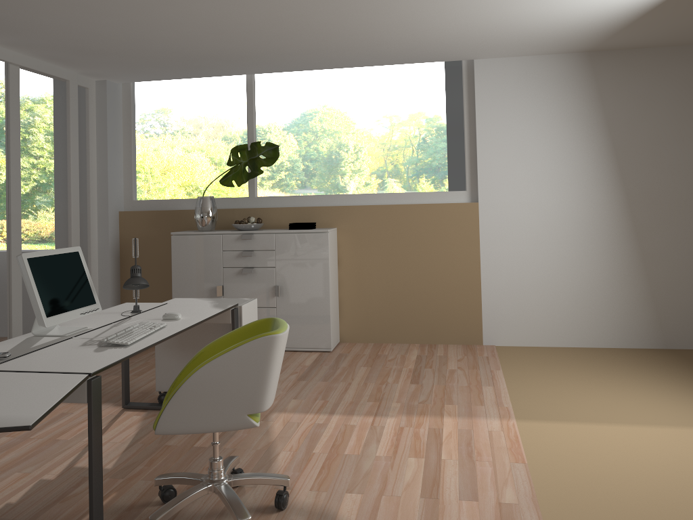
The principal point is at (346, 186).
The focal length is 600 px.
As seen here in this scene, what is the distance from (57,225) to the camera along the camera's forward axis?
5.31 m

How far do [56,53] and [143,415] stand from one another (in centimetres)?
299

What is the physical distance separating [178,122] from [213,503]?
166 inches

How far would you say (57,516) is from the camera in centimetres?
259

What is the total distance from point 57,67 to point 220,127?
5.13ft

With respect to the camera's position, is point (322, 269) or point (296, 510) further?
point (322, 269)

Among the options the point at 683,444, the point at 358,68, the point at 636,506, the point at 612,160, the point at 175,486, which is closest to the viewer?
the point at 636,506

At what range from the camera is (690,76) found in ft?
17.0

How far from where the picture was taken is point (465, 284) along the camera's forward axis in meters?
5.49

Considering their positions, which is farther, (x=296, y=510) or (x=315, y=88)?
(x=315, y=88)

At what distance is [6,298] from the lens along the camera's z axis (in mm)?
4690

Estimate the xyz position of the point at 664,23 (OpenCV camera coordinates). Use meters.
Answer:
(2.40, -1.23, 4.51)

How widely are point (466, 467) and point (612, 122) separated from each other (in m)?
3.51

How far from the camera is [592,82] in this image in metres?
5.32

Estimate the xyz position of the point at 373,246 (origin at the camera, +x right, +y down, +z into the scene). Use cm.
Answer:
(25, 57, 565)

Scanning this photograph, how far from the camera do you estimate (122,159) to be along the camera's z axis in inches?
245

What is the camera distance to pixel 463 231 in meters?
5.50

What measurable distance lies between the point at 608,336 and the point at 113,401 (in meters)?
4.09

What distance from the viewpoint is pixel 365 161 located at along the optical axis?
579 cm

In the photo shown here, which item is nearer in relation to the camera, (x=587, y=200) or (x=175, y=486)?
(x=175, y=486)

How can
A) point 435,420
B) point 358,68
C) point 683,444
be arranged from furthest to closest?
point 358,68
point 435,420
point 683,444

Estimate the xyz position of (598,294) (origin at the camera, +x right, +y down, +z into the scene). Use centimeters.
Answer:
(223, 96, 528)

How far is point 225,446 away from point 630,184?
13.1ft
